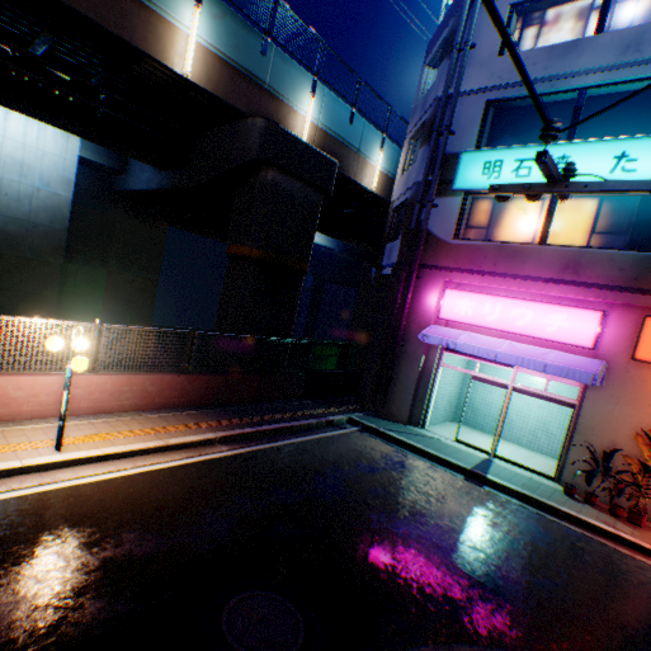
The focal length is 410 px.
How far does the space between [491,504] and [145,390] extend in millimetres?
9186

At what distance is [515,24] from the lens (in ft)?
47.4

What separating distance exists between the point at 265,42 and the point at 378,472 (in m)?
13.9

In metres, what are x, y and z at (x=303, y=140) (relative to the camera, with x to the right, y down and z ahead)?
(-0.87, -7.07, 15.80)

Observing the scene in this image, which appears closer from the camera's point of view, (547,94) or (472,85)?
(547,94)

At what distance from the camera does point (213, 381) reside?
1188cm

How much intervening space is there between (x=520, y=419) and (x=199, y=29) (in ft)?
55.2

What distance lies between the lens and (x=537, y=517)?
32.9 feet

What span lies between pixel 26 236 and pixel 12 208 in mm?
1173

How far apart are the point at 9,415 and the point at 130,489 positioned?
3.35 meters

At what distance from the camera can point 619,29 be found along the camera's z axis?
41.4 feet

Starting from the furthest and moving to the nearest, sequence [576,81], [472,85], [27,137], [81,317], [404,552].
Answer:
[81,317], [27,137], [472,85], [576,81], [404,552]

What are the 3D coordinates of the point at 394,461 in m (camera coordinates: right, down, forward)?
(1.92, 3.88, 11.57)

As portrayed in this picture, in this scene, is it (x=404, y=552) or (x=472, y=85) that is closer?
(x=404, y=552)

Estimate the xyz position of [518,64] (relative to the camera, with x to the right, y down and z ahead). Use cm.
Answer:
(115, -156, 258)

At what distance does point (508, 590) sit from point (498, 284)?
9.03 metres

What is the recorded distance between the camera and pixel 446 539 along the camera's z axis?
795 cm

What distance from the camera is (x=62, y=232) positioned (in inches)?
695

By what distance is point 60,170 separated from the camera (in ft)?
56.2

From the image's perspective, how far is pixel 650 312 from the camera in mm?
11288

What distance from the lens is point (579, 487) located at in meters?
11.8

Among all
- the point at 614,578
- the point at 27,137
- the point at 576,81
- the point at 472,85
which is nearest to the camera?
the point at 614,578

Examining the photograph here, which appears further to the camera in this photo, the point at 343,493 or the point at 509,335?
the point at 509,335
